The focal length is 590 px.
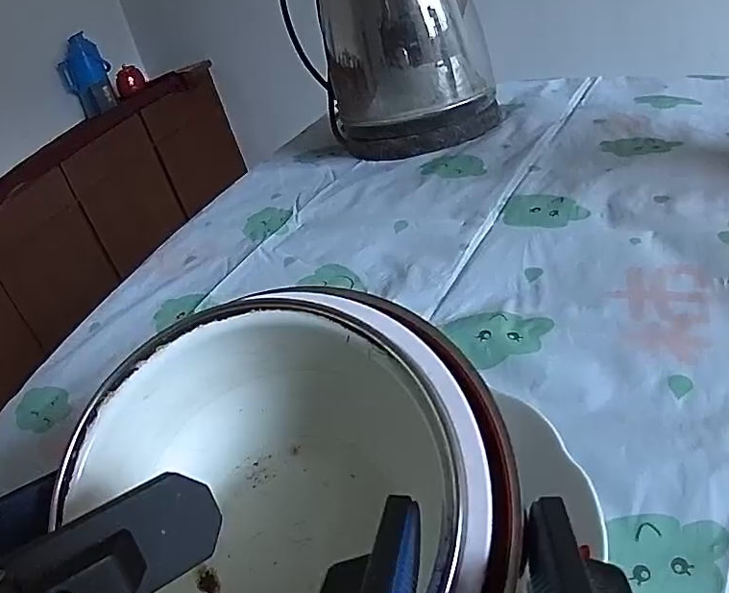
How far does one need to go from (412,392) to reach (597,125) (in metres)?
0.436

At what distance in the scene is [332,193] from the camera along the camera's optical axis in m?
0.505

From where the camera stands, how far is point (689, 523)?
17.2 centimetres

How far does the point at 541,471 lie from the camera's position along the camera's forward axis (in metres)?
0.169

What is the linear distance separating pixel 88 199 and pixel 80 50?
0.735m

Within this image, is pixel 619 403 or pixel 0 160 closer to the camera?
pixel 619 403

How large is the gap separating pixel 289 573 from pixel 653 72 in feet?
5.697

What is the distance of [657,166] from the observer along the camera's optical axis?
1.269 feet

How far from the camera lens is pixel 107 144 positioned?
1.945m

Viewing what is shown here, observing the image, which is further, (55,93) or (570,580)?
(55,93)

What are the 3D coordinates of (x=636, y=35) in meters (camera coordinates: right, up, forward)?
(0.736, 0.772, 1.440)

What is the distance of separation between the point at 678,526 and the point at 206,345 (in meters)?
0.166

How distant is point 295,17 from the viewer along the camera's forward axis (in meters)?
1.971

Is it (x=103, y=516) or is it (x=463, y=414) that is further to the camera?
(x=463, y=414)

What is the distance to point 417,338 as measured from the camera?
133 millimetres

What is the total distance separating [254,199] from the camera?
1.836 feet

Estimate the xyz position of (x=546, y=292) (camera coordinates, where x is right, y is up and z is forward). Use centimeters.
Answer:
(9.7, 0.3, 30.6)
